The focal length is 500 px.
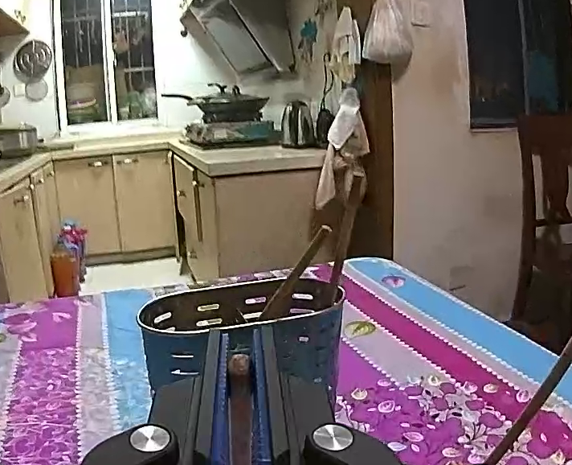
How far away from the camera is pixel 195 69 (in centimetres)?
343.2

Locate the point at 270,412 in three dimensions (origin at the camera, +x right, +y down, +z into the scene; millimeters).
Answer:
(-3, 35, 91)

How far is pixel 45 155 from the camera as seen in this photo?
273.7cm

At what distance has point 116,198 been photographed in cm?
307.6

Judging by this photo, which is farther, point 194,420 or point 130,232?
point 130,232

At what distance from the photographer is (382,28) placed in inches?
58.81

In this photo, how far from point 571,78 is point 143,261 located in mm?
2822

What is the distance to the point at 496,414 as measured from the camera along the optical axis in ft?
1.38

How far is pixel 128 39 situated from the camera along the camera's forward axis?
11.126 feet

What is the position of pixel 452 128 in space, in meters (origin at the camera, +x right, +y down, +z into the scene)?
(0.620, -0.375, 1.729)

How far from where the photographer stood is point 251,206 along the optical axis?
1.83 m

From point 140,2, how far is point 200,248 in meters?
2.20

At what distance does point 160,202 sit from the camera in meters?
3.16

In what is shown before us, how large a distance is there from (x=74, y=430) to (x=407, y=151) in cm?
148.1

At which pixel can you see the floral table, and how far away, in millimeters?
[46,388], 472 millimeters

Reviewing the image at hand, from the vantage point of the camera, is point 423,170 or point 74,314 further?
point 423,170

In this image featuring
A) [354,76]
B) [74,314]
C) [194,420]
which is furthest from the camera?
[354,76]

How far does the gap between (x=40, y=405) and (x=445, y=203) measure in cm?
161.5
